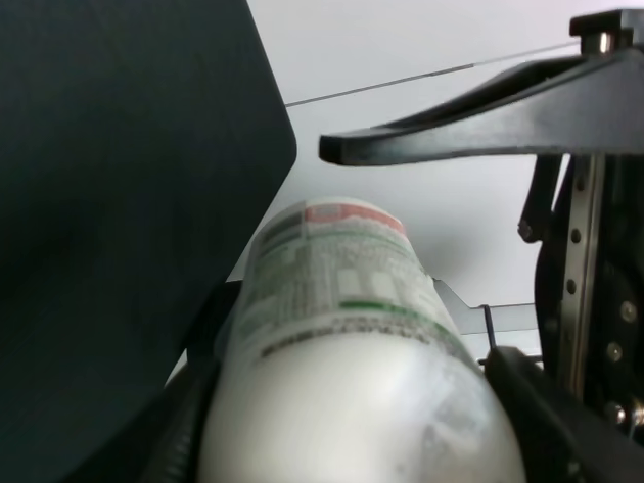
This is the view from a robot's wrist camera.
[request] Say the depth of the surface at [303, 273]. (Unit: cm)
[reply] I'd estimate 12.3 cm.
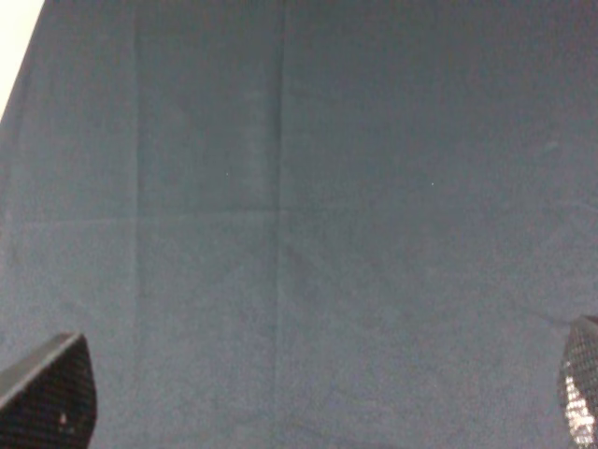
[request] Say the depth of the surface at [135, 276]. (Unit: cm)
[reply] I'd estimate 37.5 cm.
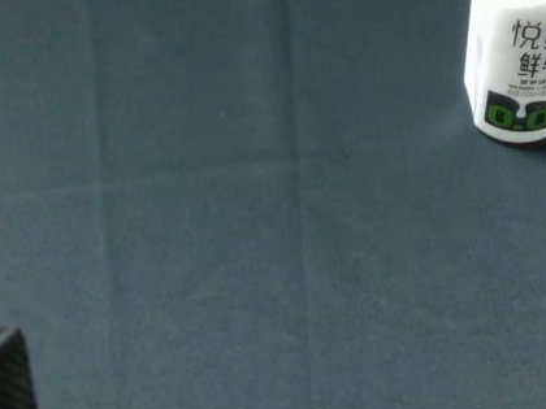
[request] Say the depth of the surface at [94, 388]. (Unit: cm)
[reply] I'd estimate 35.4 cm.
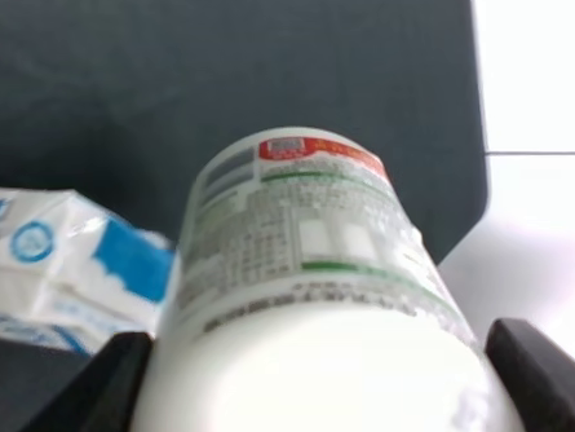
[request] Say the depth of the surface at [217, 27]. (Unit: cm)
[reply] I'd estimate 42.6 cm.
